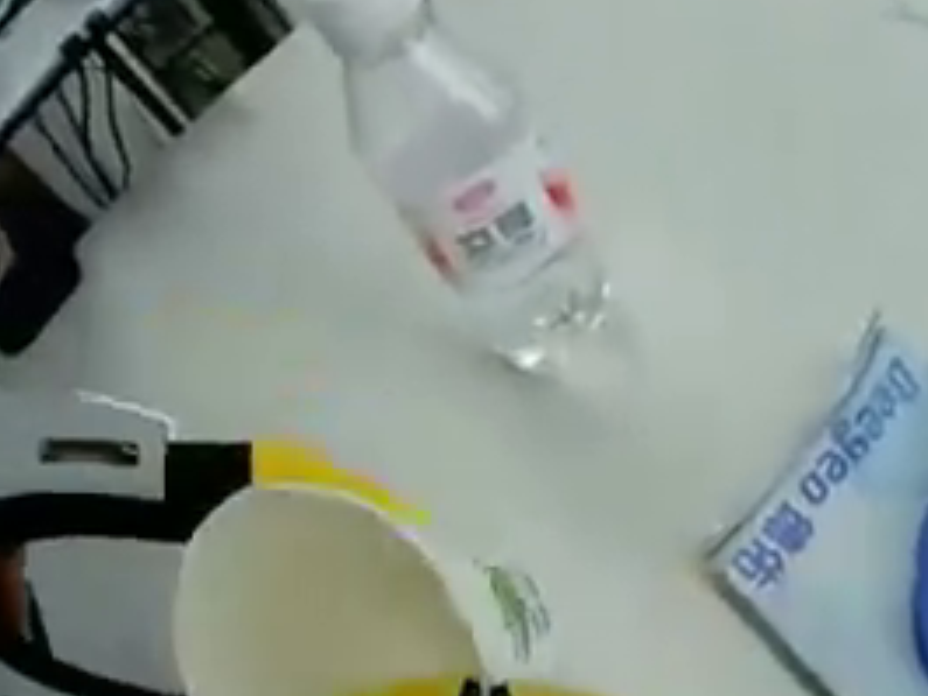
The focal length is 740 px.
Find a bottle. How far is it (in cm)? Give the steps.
Location: (449, 141)
Opposite edges: (389, 194), (523, 105)
Size in pixels = sqrt((523 - 389)^2 + (194 - 105)^2) = 161 px
Physical size ≈ 4.9 cm
Depth = focal length * physical size / size in pixels = 740 * 4.9 / 161 = 22.5 cm
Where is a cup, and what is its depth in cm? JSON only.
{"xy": [316, 603], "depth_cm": 13.3}
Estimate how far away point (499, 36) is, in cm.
45.9
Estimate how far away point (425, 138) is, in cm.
20.8
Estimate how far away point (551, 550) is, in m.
0.263
